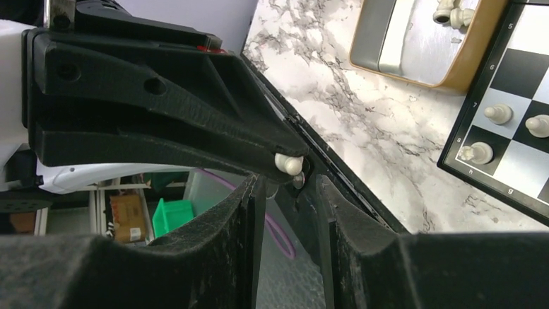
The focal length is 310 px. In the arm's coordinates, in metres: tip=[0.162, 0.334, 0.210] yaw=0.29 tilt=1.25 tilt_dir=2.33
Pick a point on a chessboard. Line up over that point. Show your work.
Chessboard: at (520, 150)
Going straight down, the gripper lands at: (466, 179)
Gap right in the image ~ 0.042 m
Gap up in the image ~ 0.021 m
Image right, in the arm's axes = (cos(yaw), sin(yaw)) = (cos(0.29), sin(0.29)) = (0.958, 0.286)
Image up, in the arm's axes = (-sin(yaw), cos(yaw)) = (-0.286, 0.958)
Move = gap right * image right + gap up * image up = 0.042 * (0.958, 0.286) + 0.021 * (-0.286, 0.958) = (0.034, 0.032) m
Goal = tip + move = (0.162, 0.334) + (0.034, 0.032) = (0.196, 0.366) m
Distance to move = sqrt(0.034**2 + 0.032**2) = 0.047 m
Lined up before moving (within 0.02 m)? 0.047 >= 0.02, so no
